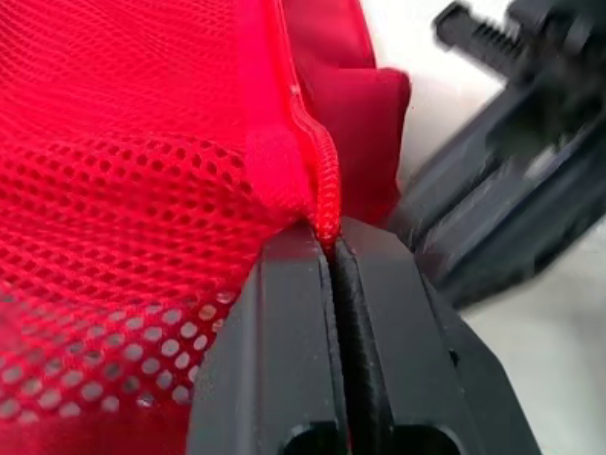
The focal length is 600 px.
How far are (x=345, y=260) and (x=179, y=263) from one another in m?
0.047

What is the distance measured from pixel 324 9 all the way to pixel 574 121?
0.114 meters

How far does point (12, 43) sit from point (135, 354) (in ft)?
0.423

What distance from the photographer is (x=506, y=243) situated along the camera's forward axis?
12.7 cm

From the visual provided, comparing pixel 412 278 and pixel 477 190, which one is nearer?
pixel 412 278

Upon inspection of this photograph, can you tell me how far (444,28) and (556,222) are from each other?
7.1 centimetres

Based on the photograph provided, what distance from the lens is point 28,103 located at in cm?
15.8

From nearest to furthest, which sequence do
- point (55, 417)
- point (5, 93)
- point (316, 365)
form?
point (316, 365)
point (55, 417)
point (5, 93)

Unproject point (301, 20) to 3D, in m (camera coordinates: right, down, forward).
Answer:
(-0.001, -0.072, 0.205)

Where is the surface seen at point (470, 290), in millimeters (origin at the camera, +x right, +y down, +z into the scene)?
(35, 13, 128)

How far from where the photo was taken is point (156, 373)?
4.19 inches

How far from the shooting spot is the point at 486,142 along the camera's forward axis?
0.444ft

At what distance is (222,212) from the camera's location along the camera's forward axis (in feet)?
0.374

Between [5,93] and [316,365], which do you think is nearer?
[316,365]

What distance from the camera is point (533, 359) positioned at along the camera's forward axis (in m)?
0.158

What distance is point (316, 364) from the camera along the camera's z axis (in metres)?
0.063

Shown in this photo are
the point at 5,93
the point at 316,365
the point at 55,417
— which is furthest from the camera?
the point at 5,93

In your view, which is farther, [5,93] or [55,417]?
[5,93]

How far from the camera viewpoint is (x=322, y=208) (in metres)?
0.092

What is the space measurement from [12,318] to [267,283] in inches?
2.74

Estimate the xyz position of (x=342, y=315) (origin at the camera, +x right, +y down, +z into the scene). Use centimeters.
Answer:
(0.5, 1.1, 7.4)

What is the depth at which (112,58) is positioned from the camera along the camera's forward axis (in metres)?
0.175

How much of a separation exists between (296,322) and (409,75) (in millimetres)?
157
